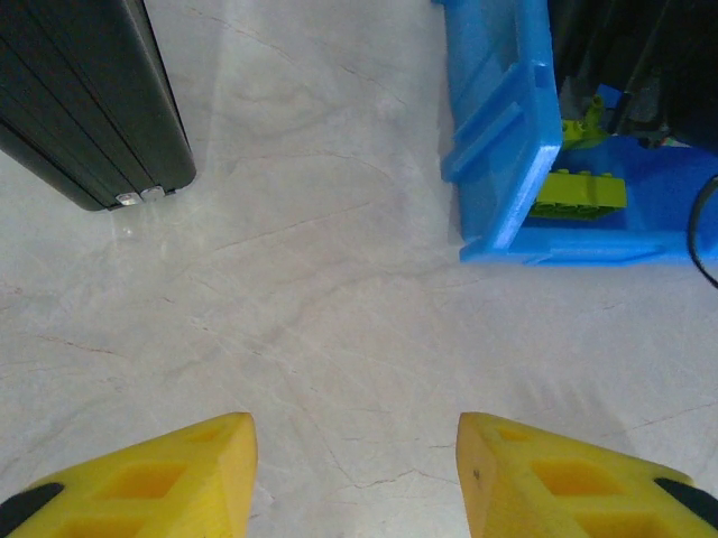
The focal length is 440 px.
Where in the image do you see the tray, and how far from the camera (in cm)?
(505, 145), 21.7 cm

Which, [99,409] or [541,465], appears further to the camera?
[99,409]

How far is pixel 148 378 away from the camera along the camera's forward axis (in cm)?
24.2

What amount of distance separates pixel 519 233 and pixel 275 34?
20.5 cm

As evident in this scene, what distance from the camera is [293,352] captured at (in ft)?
0.85

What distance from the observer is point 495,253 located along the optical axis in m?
0.23

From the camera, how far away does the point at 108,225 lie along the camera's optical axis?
0.25 meters

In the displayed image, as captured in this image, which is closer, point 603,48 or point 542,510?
point 542,510

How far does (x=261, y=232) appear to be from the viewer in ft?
0.88

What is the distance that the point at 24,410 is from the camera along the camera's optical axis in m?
0.23

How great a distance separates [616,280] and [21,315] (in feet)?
1.22

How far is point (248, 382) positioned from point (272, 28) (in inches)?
9.04

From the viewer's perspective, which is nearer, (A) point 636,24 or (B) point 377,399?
(A) point 636,24

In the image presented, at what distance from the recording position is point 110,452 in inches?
9.13

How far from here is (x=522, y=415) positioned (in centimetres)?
27.7

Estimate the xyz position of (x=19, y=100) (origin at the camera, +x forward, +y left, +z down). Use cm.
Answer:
(13.6, 10.4, -5.3)

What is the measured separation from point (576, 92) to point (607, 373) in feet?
0.62

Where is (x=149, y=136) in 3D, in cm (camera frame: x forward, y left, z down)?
(18.4, 8.5, -5.6)
